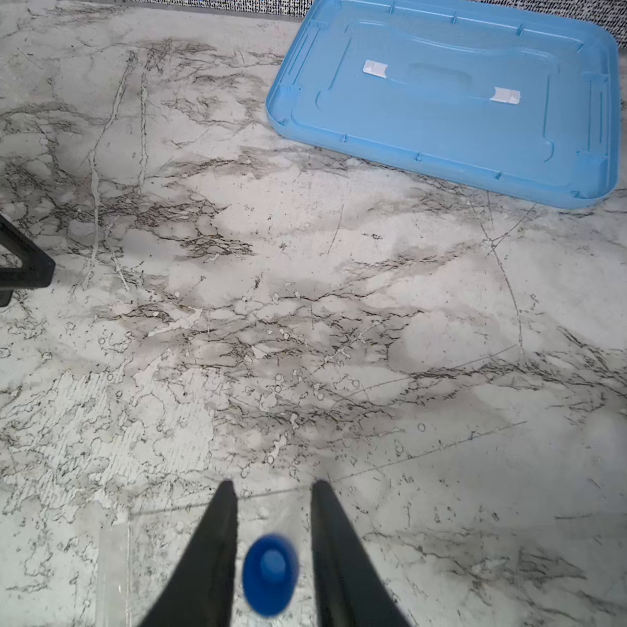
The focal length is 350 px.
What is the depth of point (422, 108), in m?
0.367
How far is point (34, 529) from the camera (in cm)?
24.2
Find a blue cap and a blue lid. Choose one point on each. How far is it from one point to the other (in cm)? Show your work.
Blue cap: pixel (269, 562), depth ≈ 9.7 cm
Blue lid: pixel (457, 90), depth ≈ 37.4 cm
Offset in the image plane ≈ 34.1 cm
Depth offset = 37.4 − 9.7 = 27.7 cm
Straight-line distance = √(offset in the image plane² + depth offset²) = √(34.1² + 27.7²) = 43.9 cm
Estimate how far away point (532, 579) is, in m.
0.218
